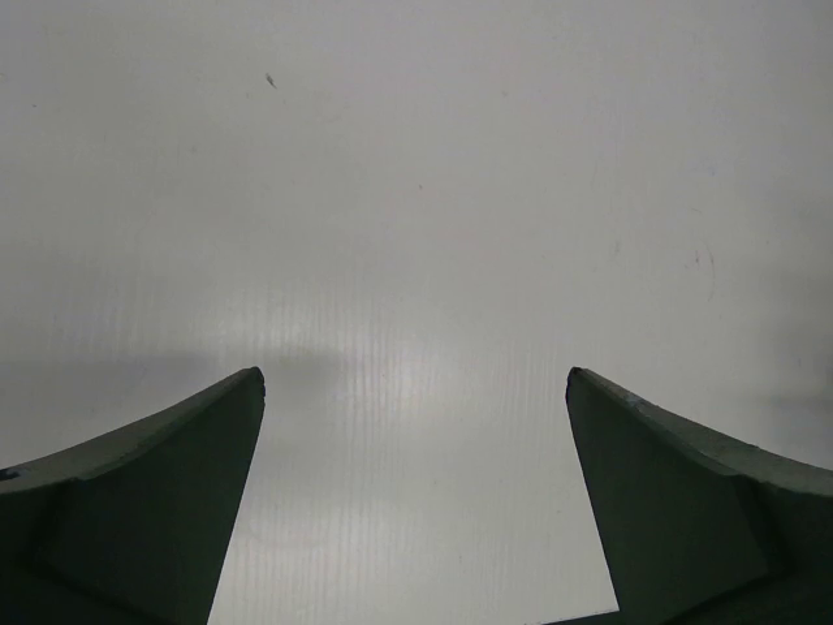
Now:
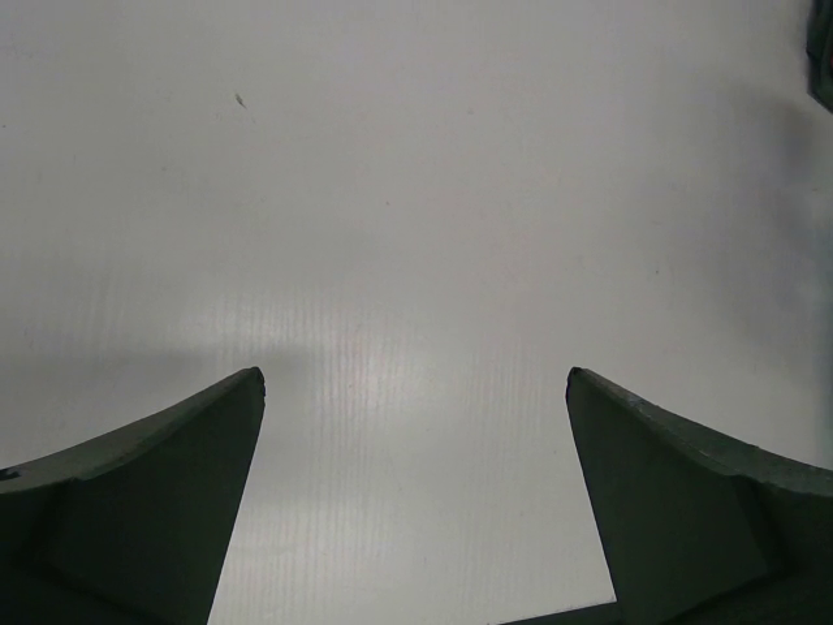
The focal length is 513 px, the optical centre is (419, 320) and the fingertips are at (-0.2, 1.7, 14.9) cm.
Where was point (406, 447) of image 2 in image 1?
[441, 439]
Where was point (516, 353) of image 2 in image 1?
[551, 346]
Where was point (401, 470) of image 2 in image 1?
[436, 463]
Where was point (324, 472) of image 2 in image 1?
[357, 464]
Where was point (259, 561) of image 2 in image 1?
[291, 556]
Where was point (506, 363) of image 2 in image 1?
[542, 356]
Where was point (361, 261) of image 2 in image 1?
[387, 253]
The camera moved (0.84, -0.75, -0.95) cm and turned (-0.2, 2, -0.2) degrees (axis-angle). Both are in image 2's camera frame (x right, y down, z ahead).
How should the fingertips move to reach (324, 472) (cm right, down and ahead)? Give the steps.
In image 1: (357, 464)
Lens distortion: small
Corrected for the turn = (357, 464) rotated by (0.2, -2, 0.2) degrees = (338, 463)
Disparity in x = 338 - 324 = 14 px
Pixels from centre = 338 - 419 = -81 px
Depth = (focal length * move right - pixels from centre * move ahead) / disparity = (513 * 0.84 - (-81) * (-0.95)) / 14 = (430.92 - 76.95) / 14 = 353.97 / 14 = 25.3 cm
Right of the camera = (x - centre x) * depth / focal length = (324 - 419) * 25.3 / 513 = -4.7 cm
Down from the camera = (y - centre y) * depth / focal length = (472 - 320) * 25.3 / 513 = 7.5 cm
From the fingertips = (right, down, depth) - fingertips = (-4.7, 7.5, 25.3) - (-0.2, 1.7, 14.9) = (-4.5, 5.8, 10.4) cm
Is that point where the fingertips would close? no
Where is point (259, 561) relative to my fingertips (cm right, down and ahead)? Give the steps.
In image 1: (291, 556)
Lens distortion: small
Corrected for the turn = (291, 556) rotated by (0.2, -2, 0.2) degrees = (271, 556)
Disparity in x = 271 - 259 = 12 px
Pixels from centre = 271 - 419 = -148 px
Depth = (focal length * move right - pixels from centre * move ahead) / disparity = (513 * 0.84 - (-148) * (-0.95)) / 12 = (430.92 - 140.6) / 12 = 290.32 / 12 = 24.2 cm
Right of the camera ~ -7.7 cm
Down from the camera ~ 11.5 cm
From the fingertips = (right, down, depth) - fingertips = (-7.7, 11.5, 24.2) - (-0.2, 1.7, 14.9) = (-7.5, 9.8, 9.3) cm
Is that point where the fingertips would close? no
